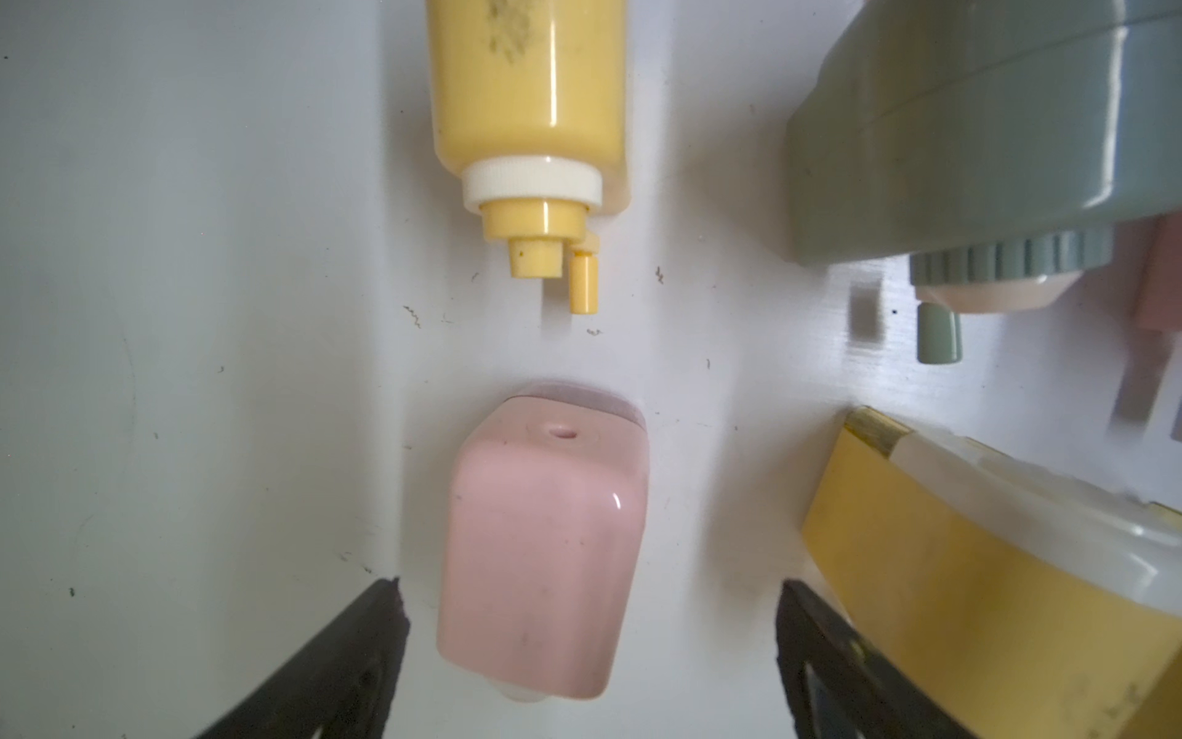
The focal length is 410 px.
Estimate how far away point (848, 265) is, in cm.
15.2
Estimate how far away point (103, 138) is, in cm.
18.6
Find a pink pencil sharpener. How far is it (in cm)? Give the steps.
Position in the image: (550, 562)
Endpoints: (447, 532), (635, 568)
Apparent span = sqrt((635 - 447)**2 + (568 - 532)**2) = 191 px
True span ~ 5.0 cm
Depth = focal length * true span / apparent span = 410 * 5.0 / 191 = 10.7 cm
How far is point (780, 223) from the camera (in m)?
0.15
